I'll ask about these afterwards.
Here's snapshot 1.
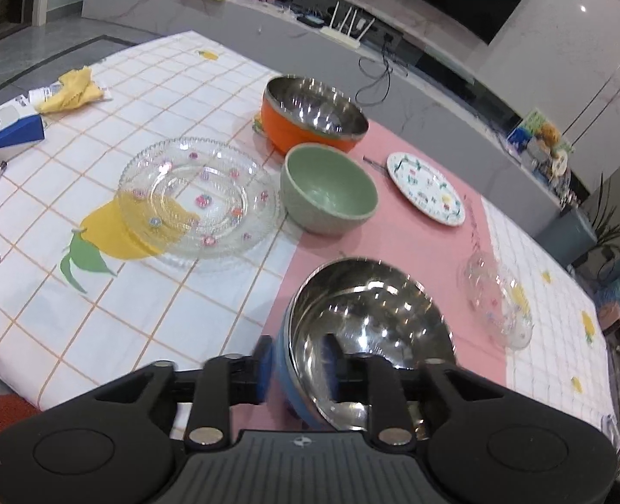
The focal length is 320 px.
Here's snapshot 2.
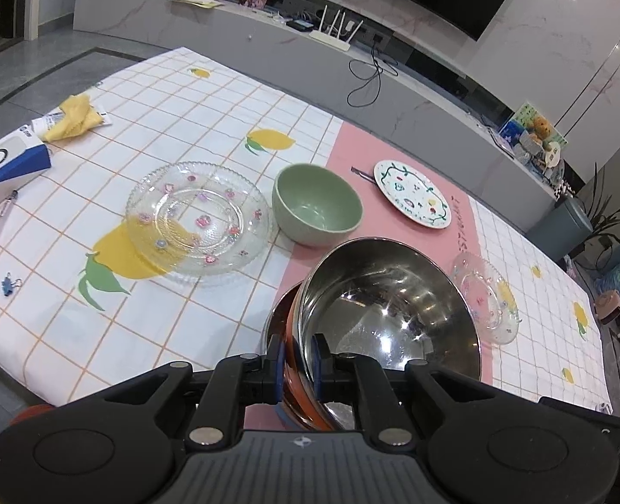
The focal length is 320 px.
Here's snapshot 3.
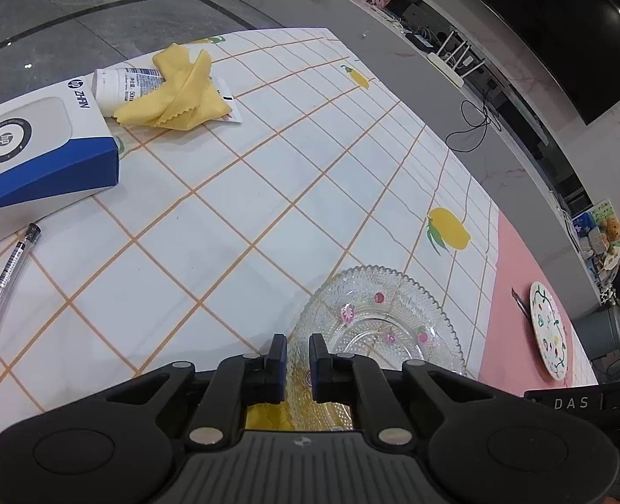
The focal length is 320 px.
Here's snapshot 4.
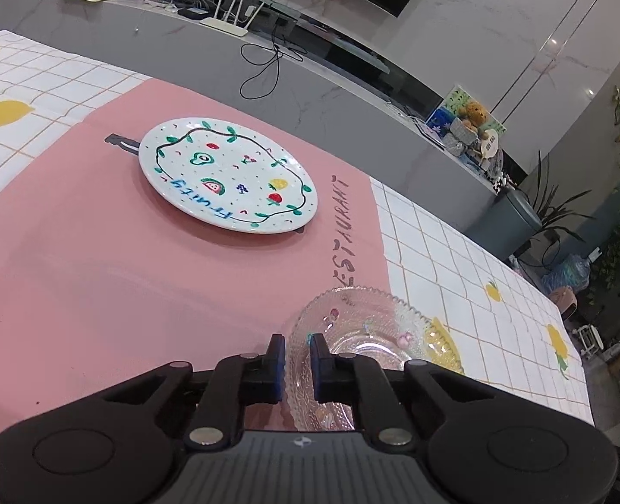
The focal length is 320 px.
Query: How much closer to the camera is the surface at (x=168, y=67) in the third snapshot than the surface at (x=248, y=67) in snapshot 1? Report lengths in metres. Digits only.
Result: 0.309
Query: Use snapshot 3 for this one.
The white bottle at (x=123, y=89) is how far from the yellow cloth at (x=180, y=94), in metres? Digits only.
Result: 0.037
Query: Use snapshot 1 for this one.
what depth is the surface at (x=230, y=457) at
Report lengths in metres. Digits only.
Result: 0.051
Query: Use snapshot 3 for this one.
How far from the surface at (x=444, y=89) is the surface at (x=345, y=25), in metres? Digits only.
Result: 0.497
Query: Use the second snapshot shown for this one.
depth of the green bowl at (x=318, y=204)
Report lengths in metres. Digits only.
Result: 0.365
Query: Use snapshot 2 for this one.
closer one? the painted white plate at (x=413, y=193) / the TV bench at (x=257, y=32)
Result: painted white plate
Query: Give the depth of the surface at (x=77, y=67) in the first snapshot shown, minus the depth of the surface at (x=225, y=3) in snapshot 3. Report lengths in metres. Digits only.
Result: -0.214
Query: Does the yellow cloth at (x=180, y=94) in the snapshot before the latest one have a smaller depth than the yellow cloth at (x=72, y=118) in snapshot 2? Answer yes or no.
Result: Yes
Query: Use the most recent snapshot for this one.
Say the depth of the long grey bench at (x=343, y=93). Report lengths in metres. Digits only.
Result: 1.173
